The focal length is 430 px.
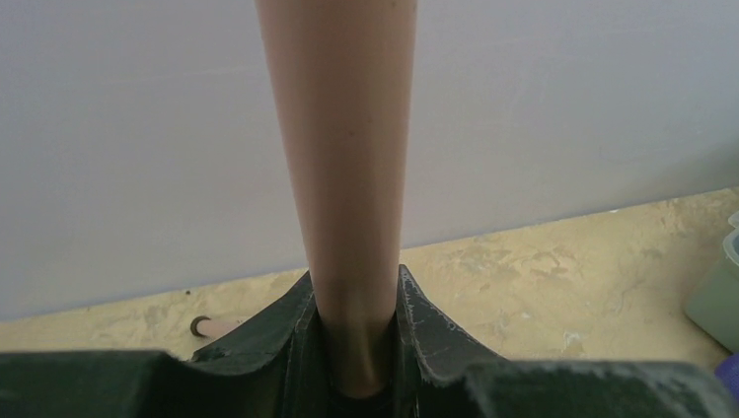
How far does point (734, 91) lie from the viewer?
1.379 feet

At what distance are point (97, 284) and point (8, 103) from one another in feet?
0.668

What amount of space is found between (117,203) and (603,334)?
1.541 feet

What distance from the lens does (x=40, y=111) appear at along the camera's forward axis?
302 mm

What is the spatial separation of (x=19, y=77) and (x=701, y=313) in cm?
59.5

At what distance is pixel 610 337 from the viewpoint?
1.359ft

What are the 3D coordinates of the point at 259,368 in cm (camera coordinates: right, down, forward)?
(-1.5, 2.2, 6.0)

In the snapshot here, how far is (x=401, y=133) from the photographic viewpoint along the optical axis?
0.068 m

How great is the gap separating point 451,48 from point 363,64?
0.980ft

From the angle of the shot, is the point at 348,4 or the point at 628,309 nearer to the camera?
the point at 348,4

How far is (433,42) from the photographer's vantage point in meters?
0.322

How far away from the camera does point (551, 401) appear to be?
31 millimetres

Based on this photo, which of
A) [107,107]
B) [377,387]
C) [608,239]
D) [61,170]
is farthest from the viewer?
[608,239]

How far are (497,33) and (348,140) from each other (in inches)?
12.19

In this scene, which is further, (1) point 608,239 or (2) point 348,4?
(1) point 608,239

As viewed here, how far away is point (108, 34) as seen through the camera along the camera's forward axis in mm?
275

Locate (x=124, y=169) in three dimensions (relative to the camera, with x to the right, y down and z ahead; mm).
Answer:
(-197, -32, 347)

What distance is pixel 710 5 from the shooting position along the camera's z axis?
1.124ft

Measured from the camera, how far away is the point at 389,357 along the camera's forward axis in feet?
0.364

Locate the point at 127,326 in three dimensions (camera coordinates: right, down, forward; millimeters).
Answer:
(-241, 118, 434)

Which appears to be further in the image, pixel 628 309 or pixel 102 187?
pixel 628 309

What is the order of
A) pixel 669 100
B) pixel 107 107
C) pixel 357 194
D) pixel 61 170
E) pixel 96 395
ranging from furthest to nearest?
1. pixel 669 100
2. pixel 61 170
3. pixel 107 107
4. pixel 357 194
5. pixel 96 395

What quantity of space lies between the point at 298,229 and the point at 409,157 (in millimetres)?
137
